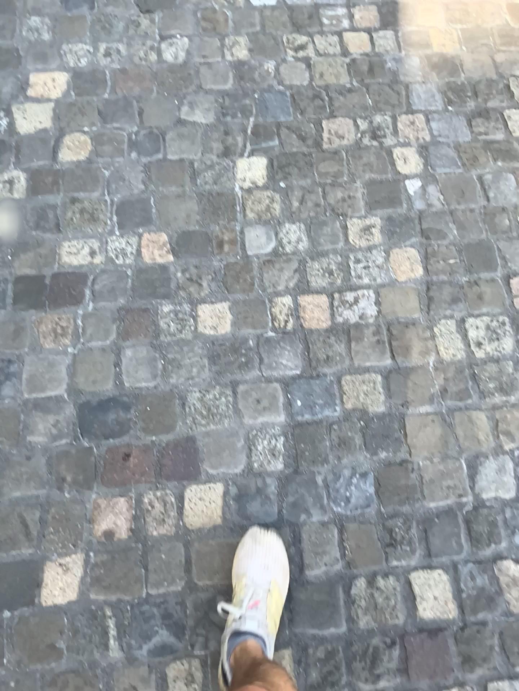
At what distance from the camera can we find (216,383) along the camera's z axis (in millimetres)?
1292

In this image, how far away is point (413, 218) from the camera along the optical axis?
4.85 feet

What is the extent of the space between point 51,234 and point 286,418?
723 millimetres

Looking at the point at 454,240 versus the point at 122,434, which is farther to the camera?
the point at 454,240

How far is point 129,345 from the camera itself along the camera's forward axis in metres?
1.31

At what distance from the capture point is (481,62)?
5.51ft

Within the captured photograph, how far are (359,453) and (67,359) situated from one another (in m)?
0.68

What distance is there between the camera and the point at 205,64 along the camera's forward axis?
1.61m

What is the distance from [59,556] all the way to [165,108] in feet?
3.77

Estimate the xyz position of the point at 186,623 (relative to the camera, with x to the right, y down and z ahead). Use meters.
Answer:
(-0.14, 0.54, 1.11)

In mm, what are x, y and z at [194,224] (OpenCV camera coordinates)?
(-165, -300, 1437)

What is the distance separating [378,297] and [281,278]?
0.79 ft

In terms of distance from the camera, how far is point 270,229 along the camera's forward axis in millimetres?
1444

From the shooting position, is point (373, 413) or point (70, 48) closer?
point (373, 413)

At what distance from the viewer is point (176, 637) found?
110cm

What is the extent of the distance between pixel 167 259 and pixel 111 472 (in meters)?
0.52

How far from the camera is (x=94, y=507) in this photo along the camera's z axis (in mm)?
1182

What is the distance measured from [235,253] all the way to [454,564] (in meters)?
0.85

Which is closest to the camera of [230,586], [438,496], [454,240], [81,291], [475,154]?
[230,586]

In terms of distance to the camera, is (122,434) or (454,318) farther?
(454,318)

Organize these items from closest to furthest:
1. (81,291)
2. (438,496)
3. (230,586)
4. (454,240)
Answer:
(230,586), (438,496), (81,291), (454,240)

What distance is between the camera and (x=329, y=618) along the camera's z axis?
3.71ft

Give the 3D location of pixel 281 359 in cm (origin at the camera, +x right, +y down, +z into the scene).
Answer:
(5, 3, 132)
